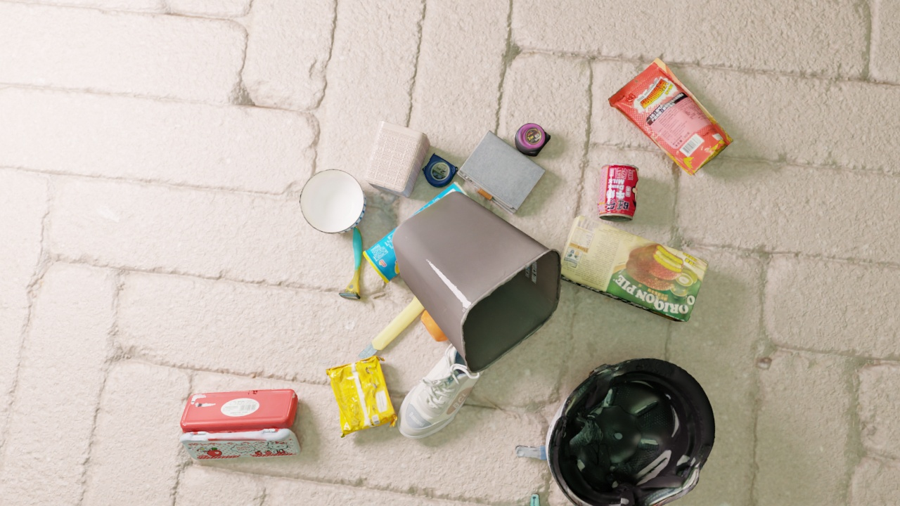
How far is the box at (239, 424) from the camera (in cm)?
115.0
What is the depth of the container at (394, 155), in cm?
116.4
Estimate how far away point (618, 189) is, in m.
1.11
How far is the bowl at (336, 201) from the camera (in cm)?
117.1
